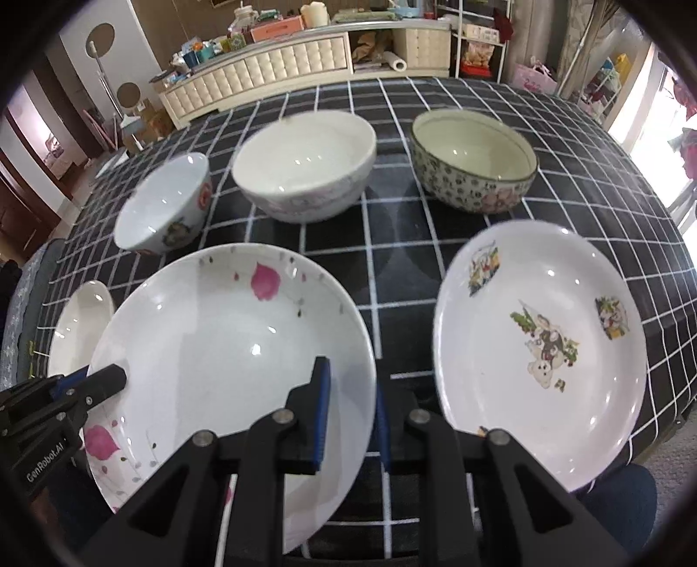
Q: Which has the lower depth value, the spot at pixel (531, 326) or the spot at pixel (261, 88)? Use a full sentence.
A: Comparing the spot at pixel (531, 326) and the spot at pixel (261, 88), the smaller distance from the camera belongs to the spot at pixel (531, 326).
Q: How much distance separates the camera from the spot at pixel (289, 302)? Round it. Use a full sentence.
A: The distance between the lens and the spot at pixel (289, 302) is 15 cm.
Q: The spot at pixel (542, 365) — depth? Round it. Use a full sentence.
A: The depth at the spot at pixel (542, 365) is 13 cm.
